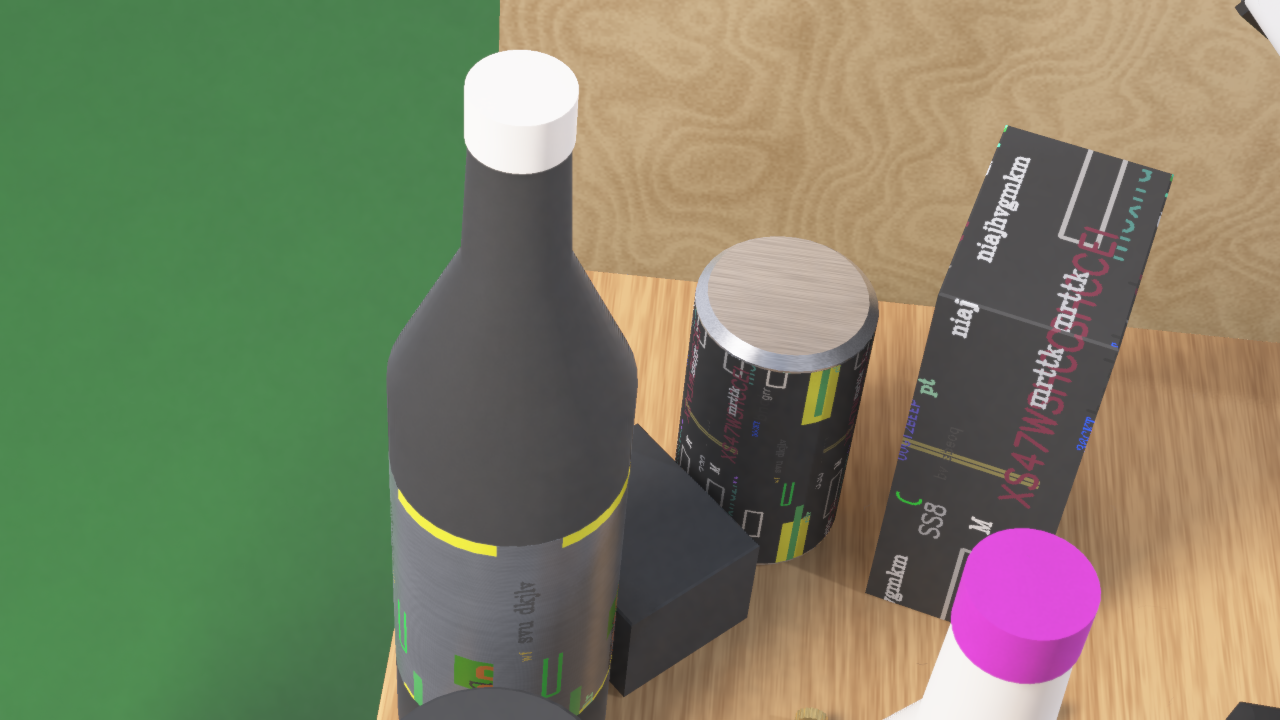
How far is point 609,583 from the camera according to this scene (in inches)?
27.92

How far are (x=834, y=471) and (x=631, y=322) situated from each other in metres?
0.147

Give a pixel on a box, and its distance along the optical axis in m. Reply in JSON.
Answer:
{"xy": [1015, 359], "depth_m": 0.722}

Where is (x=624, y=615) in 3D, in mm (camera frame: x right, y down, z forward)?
(-5, 90, 770)

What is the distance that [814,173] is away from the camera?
1.174m

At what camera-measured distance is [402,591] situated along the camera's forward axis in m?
0.711

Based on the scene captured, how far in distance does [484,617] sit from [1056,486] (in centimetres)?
21.0

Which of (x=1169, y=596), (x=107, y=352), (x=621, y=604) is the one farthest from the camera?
(x=107, y=352)

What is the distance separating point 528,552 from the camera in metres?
0.663

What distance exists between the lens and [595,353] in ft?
2.072

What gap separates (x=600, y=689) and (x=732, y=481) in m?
0.098

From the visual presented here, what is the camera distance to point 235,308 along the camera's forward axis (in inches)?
72.82

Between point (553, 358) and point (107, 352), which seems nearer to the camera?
point (553, 358)

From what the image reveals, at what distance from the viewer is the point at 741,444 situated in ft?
2.594

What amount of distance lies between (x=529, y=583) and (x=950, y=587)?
0.686 feet

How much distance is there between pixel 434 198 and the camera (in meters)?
1.953

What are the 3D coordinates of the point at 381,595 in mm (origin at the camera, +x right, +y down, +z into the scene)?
(-198, 180, 1664)

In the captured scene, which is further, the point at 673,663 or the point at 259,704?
the point at 259,704

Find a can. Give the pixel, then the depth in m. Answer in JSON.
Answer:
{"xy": [776, 387], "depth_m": 0.763}
